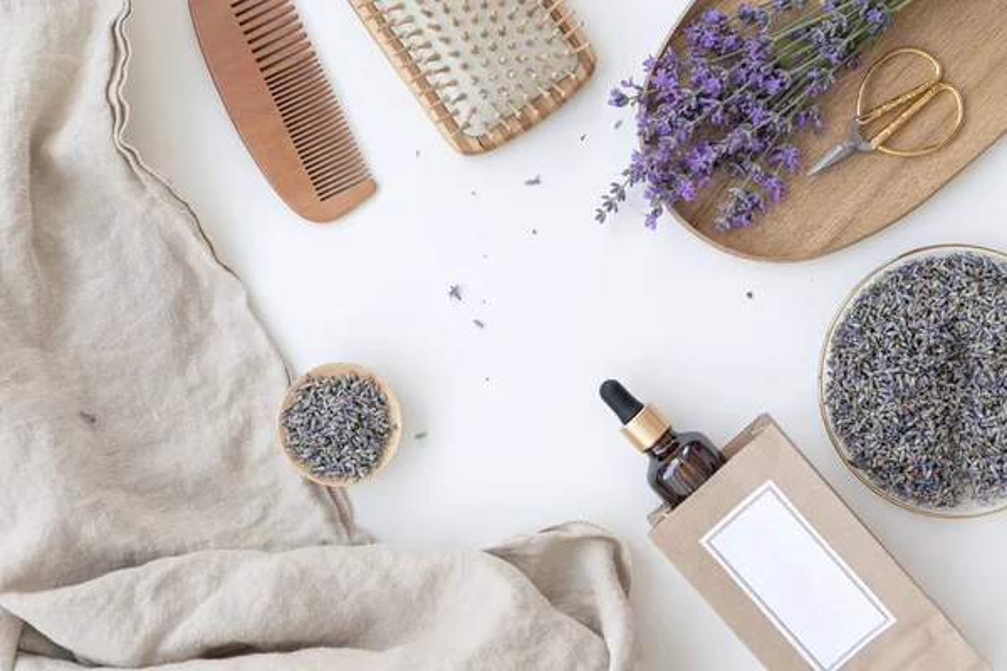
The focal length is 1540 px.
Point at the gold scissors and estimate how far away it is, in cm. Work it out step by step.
Location: (892, 106)
Edges: (808, 173), (942, 79)
Apparent size = √((942 - 808)² + (173 - 79)²) = 164 px
True size ≈ 7.9 cm
Distance from the camera = focal length · true size / apparent size = 1540 · 7.9 / 164 = 74.2 cm
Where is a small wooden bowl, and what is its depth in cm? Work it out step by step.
Location: (391, 418)
Edges: (326, 485), (363, 366)
Apparent size = √((363 - 326)² + (485 - 366)²) = 125 px
True size ≈ 6.3 cm
Distance from the camera = focal length · true size / apparent size = 1540 · 6.3 / 125 = 77.6 cm
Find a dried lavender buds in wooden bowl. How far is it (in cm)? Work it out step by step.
Location: (339, 425)
Edges: (296, 467), (383, 381)
Apparent size = √((383 - 296)² + (467 - 381)²) = 122 px
True size ≈ 6.1 cm
Distance from the camera = focal length · true size / apparent size = 1540 · 6.1 / 122 = 77.0 cm
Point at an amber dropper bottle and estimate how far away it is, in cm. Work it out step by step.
Location: (663, 447)
Edges: (605, 383), (702, 485)
Apparent size = √((702 - 605)² + (485 - 383)²) = 141 px
True size ≈ 6.7 cm
Distance from the camera = focal length · true size / apparent size = 1540 · 6.7 / 141 = 73.2 cm
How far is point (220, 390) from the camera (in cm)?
79.1
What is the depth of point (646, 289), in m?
0.785
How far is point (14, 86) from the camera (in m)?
0.756
